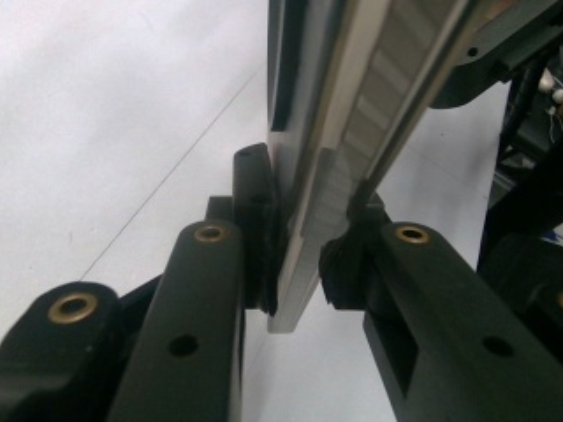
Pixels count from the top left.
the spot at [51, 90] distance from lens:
0.215 meters
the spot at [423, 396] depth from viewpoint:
0.063 meters
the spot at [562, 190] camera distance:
0.416 meters
